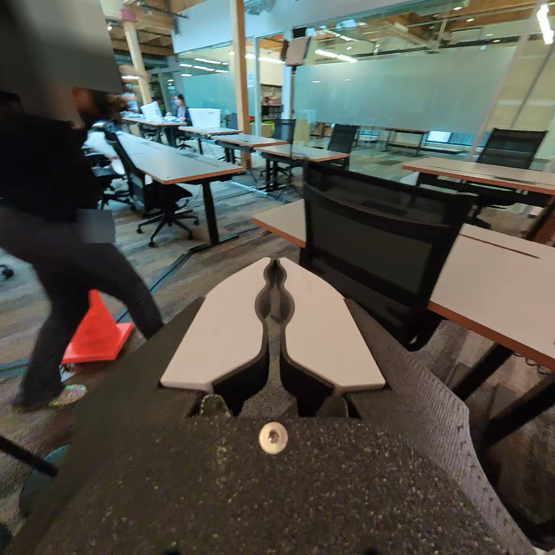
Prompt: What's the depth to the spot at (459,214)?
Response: Measured from the camera, the spot at (459,214) is 47.7 centimeters away.

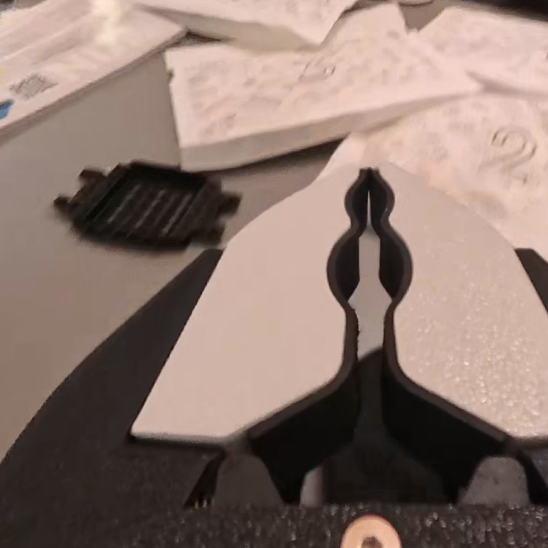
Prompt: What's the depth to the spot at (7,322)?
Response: Measured from the camera, the spot at (7,322) is 25.9 centimeters away.

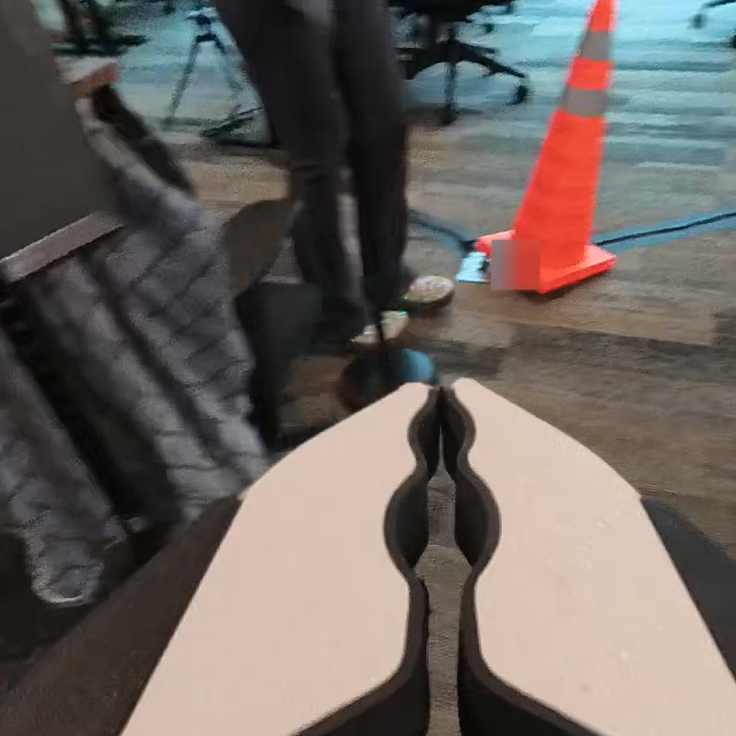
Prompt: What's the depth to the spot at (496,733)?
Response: Measured from the camera, the spot at (496,733) is 6.6 centimeters away.

